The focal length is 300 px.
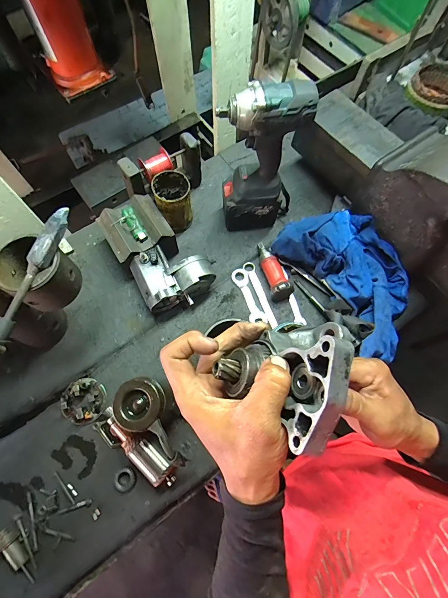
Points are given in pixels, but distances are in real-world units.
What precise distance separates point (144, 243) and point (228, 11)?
527 mm

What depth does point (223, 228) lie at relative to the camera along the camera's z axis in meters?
0.702

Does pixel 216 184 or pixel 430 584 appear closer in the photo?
pixel 430 584

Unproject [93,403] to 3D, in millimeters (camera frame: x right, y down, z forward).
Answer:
(-235, 188, 545)

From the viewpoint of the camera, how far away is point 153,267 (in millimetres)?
570

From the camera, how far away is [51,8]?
0.547 m

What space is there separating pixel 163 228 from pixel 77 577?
608mm

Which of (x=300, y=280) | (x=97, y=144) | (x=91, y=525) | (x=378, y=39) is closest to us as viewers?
(x=91, y=525)

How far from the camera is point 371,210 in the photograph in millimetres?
600

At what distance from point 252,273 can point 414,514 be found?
0.473 m

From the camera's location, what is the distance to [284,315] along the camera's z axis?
2.058 ft

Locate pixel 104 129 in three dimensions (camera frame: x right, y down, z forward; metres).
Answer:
(-0.527, -0.748, 1.335)

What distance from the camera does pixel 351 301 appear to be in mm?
576

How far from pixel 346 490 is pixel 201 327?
14.38 inches

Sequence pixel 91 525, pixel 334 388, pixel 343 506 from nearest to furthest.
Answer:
1. pixel 334 388
2. pixel 343 506
3. pixel 91 525

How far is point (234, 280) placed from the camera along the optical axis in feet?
2.132

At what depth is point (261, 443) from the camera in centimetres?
21.2

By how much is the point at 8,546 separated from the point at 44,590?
3.49 inches

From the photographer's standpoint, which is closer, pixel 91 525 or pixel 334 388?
pixel 334 388

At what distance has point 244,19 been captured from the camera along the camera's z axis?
66.7cm

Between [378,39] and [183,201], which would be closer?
[183,201]

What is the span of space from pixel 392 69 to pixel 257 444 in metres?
1.013

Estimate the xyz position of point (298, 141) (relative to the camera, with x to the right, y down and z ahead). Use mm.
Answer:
(171, -361, 695)
